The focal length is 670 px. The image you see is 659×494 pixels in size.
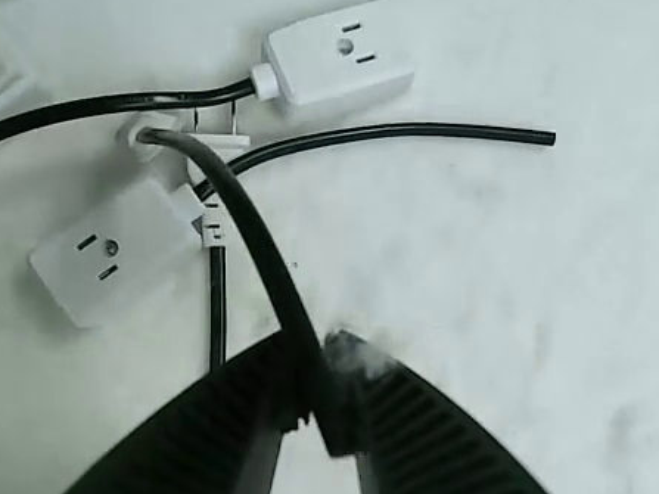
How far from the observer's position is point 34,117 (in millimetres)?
224

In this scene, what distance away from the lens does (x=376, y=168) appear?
23.8cm

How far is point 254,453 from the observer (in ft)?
0.332

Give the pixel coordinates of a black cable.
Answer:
(258, 255)

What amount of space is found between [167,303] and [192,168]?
0.154ft

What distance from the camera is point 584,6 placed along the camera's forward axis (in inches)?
9.77

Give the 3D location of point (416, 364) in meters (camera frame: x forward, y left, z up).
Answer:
(0.226, -0.029, -0.040)

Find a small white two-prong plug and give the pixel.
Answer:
[218,159]

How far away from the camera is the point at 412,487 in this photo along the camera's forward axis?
9.3 cm

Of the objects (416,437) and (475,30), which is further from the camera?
(475,30)

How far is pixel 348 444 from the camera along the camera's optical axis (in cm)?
11.7

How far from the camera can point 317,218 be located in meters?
0.235

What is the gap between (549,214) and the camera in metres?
0.234

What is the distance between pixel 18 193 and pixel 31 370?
6.3cm

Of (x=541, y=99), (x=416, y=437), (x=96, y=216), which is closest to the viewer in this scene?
(x=416, y=437)

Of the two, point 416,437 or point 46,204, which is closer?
point 416,437

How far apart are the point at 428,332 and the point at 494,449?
128 millimetres

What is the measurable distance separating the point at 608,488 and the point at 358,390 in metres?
0.141

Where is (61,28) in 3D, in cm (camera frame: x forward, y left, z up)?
(24.9, 9.9, 8.0)
